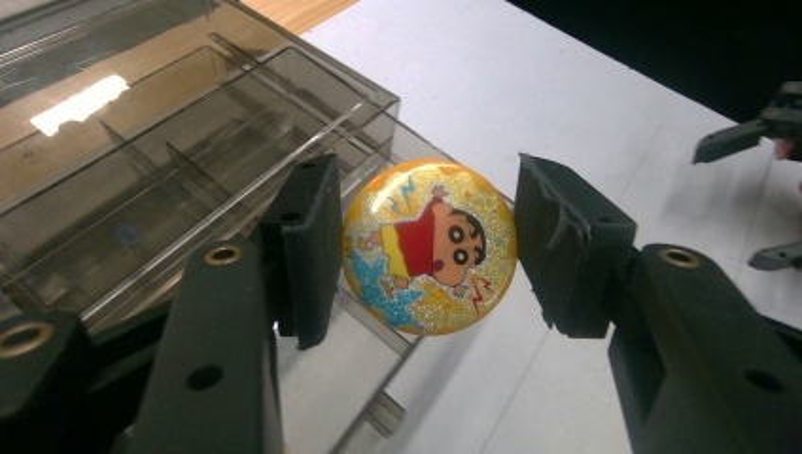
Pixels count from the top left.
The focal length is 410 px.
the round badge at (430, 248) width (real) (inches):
1.5
